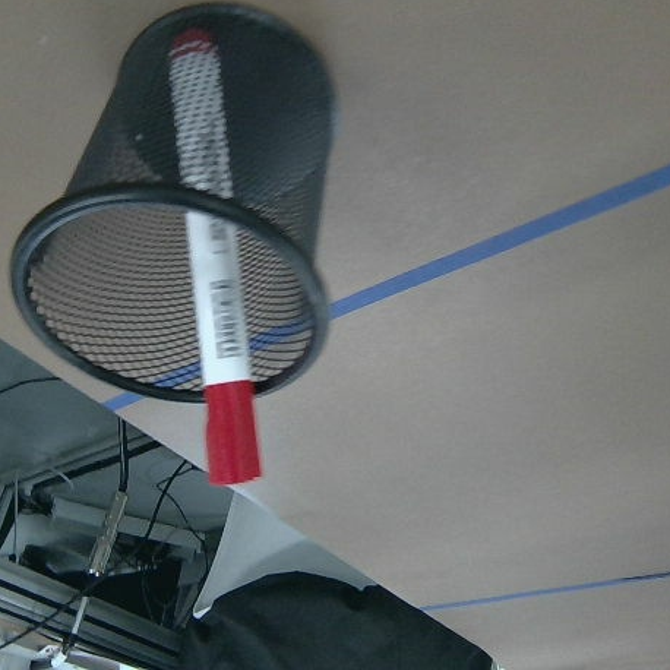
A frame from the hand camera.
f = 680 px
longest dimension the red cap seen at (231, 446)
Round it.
3 centimeters
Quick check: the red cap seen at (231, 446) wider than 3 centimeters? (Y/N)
N
